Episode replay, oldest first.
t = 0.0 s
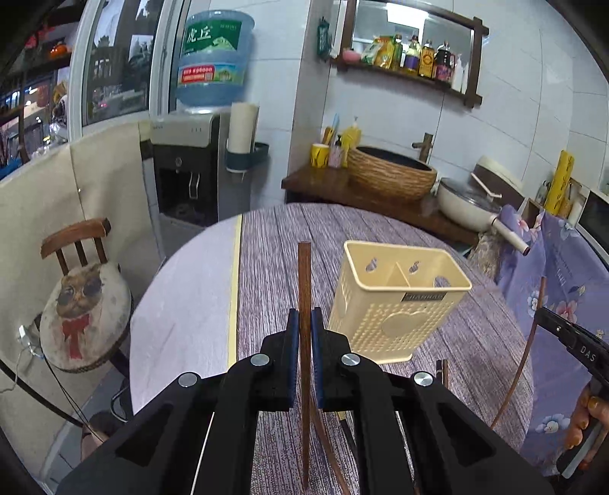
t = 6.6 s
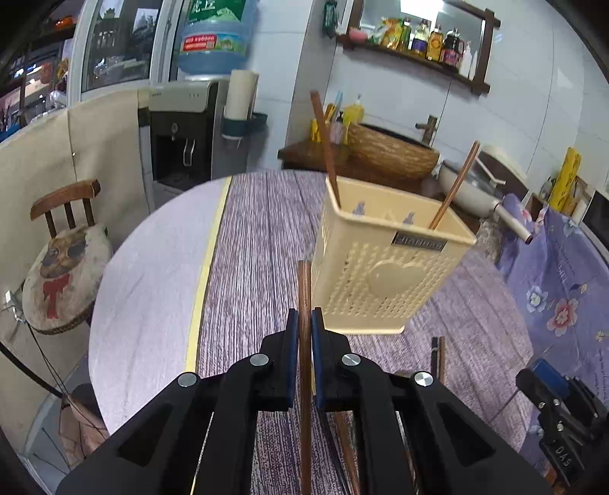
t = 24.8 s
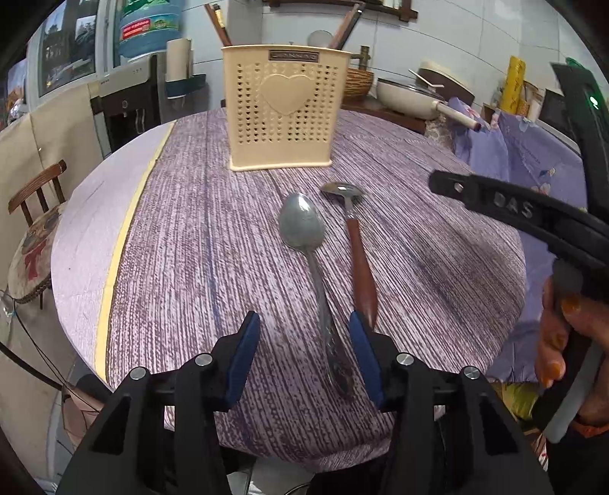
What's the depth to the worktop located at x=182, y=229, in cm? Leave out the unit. 18.8
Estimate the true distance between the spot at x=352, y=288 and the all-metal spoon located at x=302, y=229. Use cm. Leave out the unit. 5.8
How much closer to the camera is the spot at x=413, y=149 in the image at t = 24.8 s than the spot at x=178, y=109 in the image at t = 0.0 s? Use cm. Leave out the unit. 33.0
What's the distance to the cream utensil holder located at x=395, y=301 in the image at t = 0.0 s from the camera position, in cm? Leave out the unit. 20.5
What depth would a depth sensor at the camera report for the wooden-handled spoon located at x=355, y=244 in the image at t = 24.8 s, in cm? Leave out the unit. 17.5
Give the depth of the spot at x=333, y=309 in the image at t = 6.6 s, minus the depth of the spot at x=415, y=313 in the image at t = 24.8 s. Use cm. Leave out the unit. 8.6
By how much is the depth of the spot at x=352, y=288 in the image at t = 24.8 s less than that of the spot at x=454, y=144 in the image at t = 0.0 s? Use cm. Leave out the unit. 75.8
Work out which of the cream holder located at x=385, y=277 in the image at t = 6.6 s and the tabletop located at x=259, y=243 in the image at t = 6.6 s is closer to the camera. cream holder
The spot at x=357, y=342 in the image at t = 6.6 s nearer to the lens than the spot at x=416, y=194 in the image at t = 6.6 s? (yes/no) Yes
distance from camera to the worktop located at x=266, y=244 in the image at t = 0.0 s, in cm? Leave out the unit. 48.5
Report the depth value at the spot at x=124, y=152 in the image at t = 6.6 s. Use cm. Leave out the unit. 61.4
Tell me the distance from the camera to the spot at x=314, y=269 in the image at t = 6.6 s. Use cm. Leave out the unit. 23.9
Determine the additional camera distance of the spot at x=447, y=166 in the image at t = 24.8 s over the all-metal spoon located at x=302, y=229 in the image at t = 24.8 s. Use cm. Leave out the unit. 19.2
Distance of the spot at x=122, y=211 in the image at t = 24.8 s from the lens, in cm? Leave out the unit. 20.2
